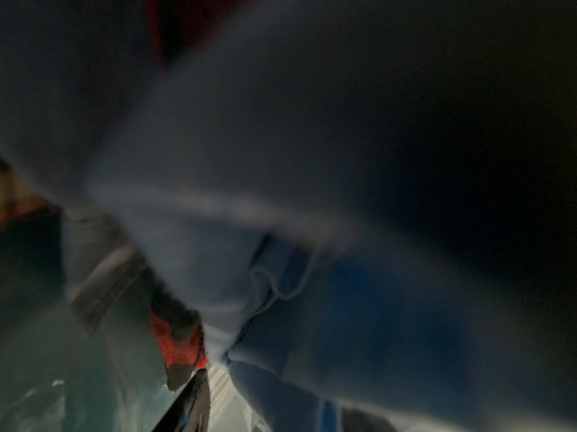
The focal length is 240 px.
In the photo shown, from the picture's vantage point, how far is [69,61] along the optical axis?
4.9cm

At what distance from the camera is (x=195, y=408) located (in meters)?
0.083

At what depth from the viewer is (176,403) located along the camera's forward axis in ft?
0.239

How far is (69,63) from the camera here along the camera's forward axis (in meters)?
0.049

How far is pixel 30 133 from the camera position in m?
0.050

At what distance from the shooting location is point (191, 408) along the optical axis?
8.1 cm

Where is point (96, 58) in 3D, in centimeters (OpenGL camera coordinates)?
(-4.3, 3.3, -5.2)

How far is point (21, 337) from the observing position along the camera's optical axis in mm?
61

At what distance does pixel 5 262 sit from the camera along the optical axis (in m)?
0.054

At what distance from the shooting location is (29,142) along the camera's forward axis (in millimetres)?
50
